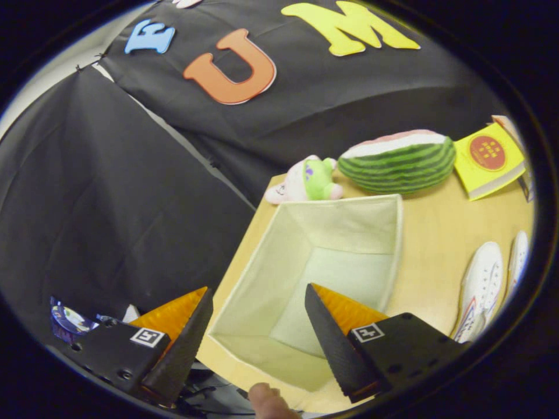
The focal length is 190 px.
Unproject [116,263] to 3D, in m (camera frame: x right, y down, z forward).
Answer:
(-0.592, 0.235, 0.462)

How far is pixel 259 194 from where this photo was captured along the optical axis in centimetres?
93.7

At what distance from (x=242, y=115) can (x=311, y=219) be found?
54.4cm

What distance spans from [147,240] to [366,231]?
714 millimetres

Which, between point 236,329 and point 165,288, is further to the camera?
point 165,288

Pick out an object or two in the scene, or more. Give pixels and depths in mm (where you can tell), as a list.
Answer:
- smooth light wood table (436, 244)
- watermelon (398, 163): 307 mm
- small toy (308, 180): 428 mm

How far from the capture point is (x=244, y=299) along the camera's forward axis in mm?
252

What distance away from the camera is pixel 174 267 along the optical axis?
2.094ft

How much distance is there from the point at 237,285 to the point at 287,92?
0.63 m

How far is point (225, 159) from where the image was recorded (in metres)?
0.82

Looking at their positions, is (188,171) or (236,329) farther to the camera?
(188,171)

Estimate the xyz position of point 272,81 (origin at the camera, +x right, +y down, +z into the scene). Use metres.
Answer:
(-0.005, -0.484, 0.474)

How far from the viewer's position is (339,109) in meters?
0.50

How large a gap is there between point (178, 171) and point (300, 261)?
65.8 centimetres

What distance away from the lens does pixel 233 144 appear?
2.401ft

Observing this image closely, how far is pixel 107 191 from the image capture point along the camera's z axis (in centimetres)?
47.4

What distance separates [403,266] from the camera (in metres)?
0.27

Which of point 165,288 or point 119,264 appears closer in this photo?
point 119,264
